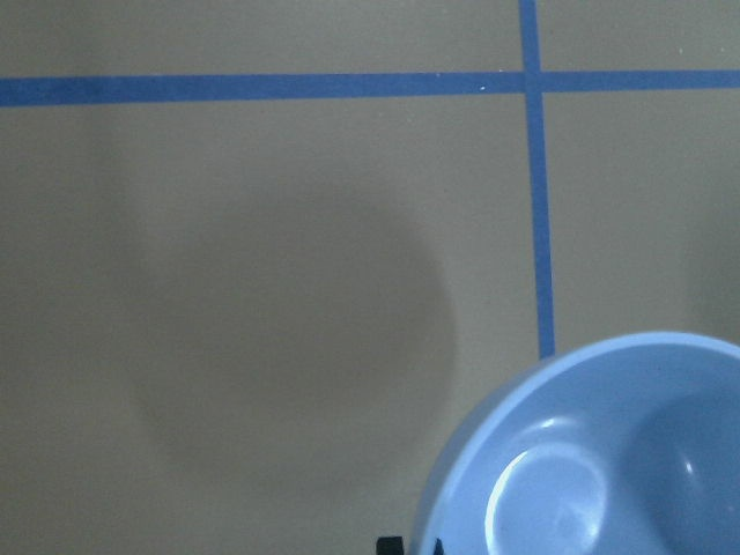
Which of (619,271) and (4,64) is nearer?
(4,64)

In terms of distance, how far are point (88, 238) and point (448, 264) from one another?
0.496ft

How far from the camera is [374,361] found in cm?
24.3

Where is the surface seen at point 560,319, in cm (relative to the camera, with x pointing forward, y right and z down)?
(27.6, 9.8, 2.1)

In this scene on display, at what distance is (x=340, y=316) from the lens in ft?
0.775

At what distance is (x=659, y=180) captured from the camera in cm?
29.1

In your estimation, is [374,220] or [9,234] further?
[374,220]

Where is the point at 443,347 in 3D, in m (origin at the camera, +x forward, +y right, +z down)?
(0.254, 0.035, 0.032)

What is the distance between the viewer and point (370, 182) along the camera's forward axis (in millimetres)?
236

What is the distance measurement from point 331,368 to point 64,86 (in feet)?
0.493

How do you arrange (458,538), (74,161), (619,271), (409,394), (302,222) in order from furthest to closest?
(619,271) → (409,394) → (302,222) → (74,161) → (458,538)

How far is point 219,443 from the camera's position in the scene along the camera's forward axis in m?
0.223

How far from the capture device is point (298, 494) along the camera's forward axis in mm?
236

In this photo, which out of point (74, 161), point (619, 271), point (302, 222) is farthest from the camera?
point (619, 271)

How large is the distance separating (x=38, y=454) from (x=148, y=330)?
0.198 feet

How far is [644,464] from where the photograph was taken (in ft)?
0.610

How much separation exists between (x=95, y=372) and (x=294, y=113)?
0.129 m

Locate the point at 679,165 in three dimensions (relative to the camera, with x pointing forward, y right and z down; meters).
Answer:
(0.295, 0.170, -0.063)

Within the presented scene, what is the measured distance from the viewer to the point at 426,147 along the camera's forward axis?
0.244 meters

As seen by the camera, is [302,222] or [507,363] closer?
[302,222]

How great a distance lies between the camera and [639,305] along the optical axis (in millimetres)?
293

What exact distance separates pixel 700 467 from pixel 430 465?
11.5 cm

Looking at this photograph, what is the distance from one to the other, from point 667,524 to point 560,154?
170 millimetres
